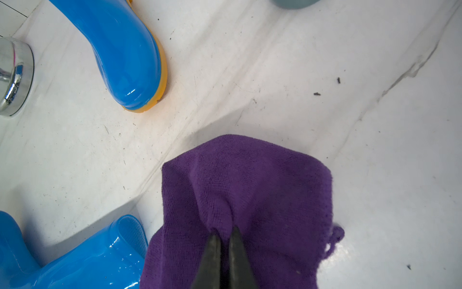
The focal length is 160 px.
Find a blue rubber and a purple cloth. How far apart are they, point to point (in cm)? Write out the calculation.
Blue rubber: pixel (121, 39), depth ≈ 17.2 cm
Purple cloth: pixel (242, 182), depth ≈ 10.0 cm
Offset across the image ≈ 17.5 cm
Depth offset = 17.2 − 10.0 = 7.2 cm
Straight-line distance = √(offset across the image² + depth offset²) = √(17.5² + 7.2²) = 18.9 cm
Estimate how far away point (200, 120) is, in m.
0.191
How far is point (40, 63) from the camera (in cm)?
31.4
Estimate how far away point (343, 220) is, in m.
0.138
